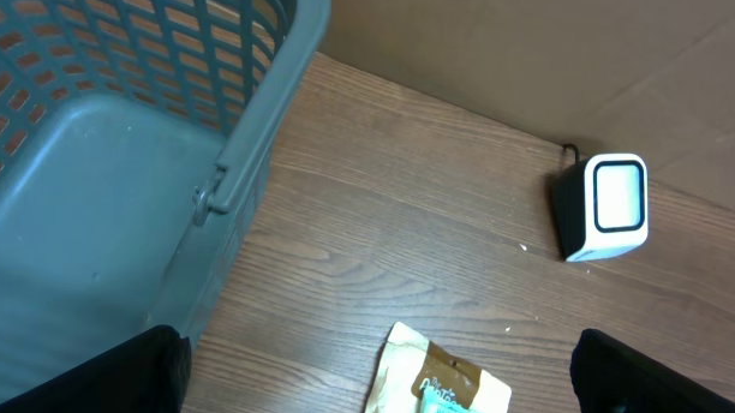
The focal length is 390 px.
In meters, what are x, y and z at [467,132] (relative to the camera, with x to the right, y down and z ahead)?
(0.139, -0.102, 0.541)

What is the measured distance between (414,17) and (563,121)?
24.7cm

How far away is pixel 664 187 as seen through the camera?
575mm

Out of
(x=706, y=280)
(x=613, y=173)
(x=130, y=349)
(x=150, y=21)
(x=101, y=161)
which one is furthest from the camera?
(x=706, y=280)

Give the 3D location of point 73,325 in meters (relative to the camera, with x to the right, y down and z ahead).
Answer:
(-0.279, 0.114, 0.369)

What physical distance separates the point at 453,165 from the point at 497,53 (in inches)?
5.72

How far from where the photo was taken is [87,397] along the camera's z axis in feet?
0.224

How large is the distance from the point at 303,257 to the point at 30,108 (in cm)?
30.4

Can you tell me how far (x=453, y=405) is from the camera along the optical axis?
0.400 metres

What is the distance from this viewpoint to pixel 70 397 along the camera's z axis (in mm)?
65

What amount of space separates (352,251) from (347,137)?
14.9 cm

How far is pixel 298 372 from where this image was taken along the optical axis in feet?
1.337

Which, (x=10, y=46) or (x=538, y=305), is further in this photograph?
(x=538, y=305)

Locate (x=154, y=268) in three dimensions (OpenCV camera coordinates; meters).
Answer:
(-0.217, 0.063, 0.397)

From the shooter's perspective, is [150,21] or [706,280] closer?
[150,21]

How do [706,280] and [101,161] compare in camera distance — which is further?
[706,280]

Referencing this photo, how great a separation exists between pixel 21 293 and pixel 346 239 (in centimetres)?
32.1

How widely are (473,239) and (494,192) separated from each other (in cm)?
7.4

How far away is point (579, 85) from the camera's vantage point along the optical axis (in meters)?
0.461

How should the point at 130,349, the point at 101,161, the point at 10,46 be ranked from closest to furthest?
the point at 130,349 → the point at 10,46 → the point at 101,161

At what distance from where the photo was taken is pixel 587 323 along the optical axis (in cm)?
48.5

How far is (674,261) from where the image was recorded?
0.538 metres

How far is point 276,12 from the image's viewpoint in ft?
0.778
